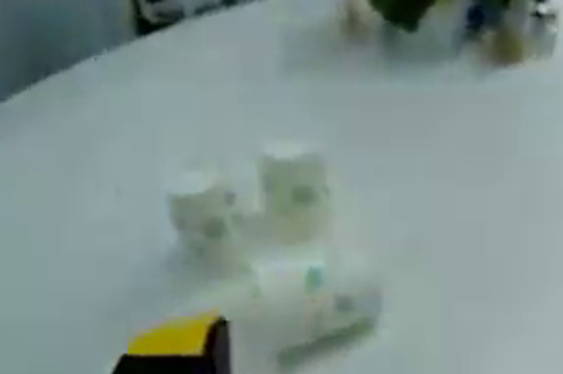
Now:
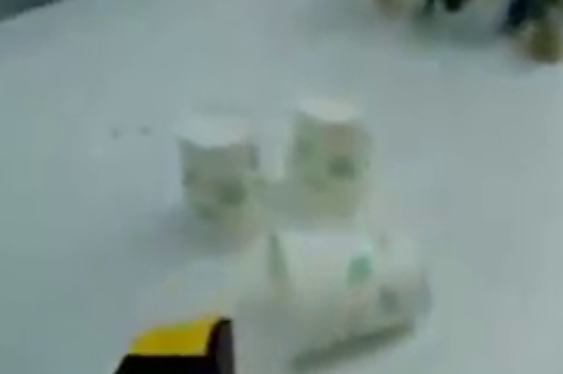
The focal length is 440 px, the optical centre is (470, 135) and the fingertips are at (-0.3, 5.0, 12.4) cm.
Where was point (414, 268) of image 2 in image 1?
[364, 277]
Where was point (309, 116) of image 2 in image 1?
[270, 156]
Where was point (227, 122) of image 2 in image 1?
[208, 170]
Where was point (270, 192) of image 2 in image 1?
[246, 224]
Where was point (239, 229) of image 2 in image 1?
[223, 259]
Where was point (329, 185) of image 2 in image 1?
[294, 212]
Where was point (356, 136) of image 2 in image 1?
[311, 167]
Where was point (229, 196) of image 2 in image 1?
[212, 232]
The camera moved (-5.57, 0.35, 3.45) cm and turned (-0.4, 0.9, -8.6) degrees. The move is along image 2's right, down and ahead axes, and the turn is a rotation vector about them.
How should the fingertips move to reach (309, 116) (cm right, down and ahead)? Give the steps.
Same point in image 1: (270, 156)
Lens distortion: too large to triangulate
Depth by eye ~ 28.4 cm
Right of the camera ~ -10.9 cm
Down from the camera ~ -1.3 cm
From the fingertips = (right, down, depth) - fingertips = (-10.9, -1.3, 28.4) - (-0.3, 5.0, 12.4) = (-10.6, -6.3, 16.0) cm
Is that point where the fingertips would close? no
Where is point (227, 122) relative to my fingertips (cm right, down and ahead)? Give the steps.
Same point in image 1: (208, 170)
Lens distortion: too large to triangulate
Depth by eye ~ 25.2 cm
Right of the camera ~ -15.7 cm
Down from the camera ~ -0.8 cm
From the fingertips = (right, down, depth) - fingertips = (-15.7, -0.8, 25.2) - (-0.3, 5.0, 12.4) = (-15.4, -5.8, 12.8) cm
Is that point where the fingertips would close? no
